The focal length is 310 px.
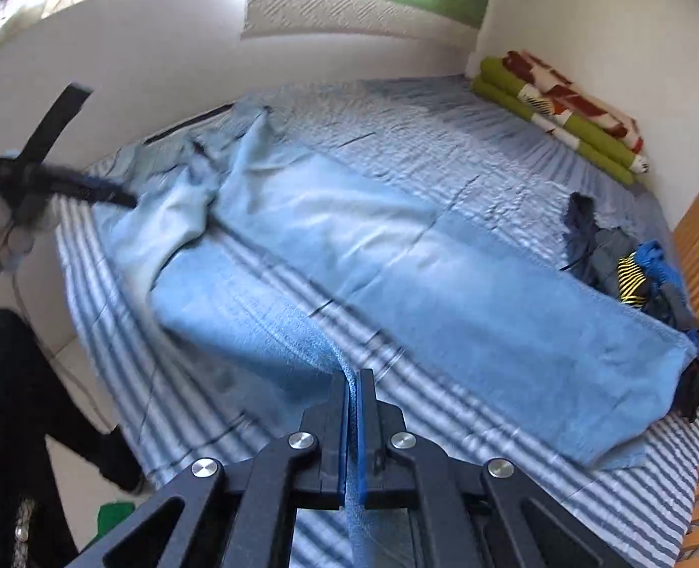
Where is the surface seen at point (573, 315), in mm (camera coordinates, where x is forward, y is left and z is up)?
(336, -294, -37)

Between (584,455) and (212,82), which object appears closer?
(584,455)

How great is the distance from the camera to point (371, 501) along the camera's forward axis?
0.063 m

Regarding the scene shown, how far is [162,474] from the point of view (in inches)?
8.01

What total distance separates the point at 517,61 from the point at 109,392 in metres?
1.604

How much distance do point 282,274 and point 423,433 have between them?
9.44 inches

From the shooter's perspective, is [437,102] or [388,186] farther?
[437,102]

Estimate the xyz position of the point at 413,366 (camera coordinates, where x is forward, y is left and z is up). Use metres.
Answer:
(0.309, -0.065, -0.084)

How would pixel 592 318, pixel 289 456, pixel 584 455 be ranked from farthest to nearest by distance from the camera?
1. pixel 592 318
2. pixel 584 455
3. pixel 289 456

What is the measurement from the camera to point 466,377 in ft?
0.978

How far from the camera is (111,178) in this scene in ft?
1.455

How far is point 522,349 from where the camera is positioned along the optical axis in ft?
1.045

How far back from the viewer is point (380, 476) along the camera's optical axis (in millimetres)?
66

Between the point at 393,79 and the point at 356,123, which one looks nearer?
the point at 356,123

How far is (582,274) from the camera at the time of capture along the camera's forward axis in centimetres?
40.9

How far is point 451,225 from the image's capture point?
17.01 inches

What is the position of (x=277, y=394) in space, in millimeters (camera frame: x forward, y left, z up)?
(269, 66, -100)

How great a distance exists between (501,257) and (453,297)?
0.374 feet

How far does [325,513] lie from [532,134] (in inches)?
51.39

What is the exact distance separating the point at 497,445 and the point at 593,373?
16.7cm

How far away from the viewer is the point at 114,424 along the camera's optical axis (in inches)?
8.78

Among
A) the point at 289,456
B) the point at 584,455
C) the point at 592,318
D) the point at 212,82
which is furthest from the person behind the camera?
the point at 212,82

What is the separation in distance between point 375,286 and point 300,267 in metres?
0.092
